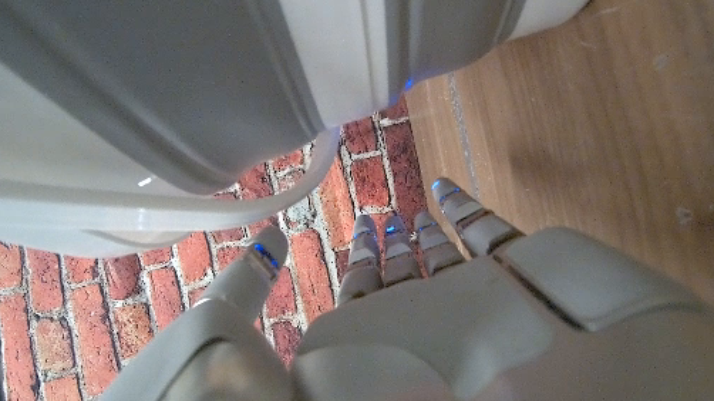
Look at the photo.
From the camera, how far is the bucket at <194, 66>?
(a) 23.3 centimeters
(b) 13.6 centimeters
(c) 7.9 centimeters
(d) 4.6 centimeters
c
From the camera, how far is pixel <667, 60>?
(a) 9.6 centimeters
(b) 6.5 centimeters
a
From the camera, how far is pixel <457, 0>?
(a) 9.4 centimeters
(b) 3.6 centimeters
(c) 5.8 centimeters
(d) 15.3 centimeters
a
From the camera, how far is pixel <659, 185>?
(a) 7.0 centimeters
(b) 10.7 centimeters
b
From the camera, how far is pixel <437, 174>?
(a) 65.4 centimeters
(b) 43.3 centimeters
b
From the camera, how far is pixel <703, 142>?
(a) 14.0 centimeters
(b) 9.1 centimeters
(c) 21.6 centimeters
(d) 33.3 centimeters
b
